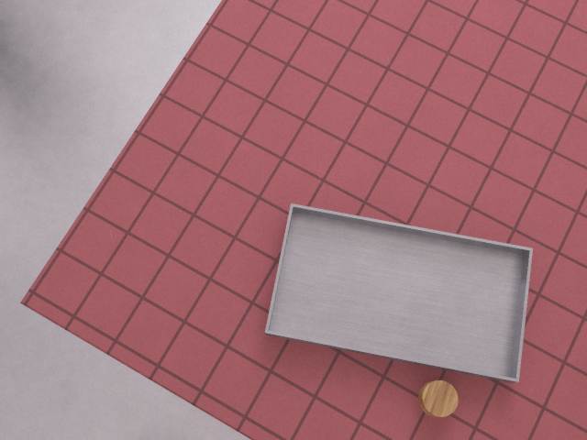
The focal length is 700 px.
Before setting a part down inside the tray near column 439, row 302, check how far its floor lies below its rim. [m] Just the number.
0.019
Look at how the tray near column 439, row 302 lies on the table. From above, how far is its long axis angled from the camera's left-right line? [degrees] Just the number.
11
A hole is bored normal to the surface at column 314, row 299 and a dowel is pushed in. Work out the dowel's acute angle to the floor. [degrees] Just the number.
90
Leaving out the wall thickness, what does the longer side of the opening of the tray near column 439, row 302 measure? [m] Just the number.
0.238
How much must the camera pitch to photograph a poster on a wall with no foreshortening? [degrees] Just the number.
75
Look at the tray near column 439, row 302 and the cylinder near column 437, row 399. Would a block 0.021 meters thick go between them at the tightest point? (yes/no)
no
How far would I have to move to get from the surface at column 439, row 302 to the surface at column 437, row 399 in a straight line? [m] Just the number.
0.096
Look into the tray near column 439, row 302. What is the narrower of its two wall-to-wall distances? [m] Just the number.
0.126
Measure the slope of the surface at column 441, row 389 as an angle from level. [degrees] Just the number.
0
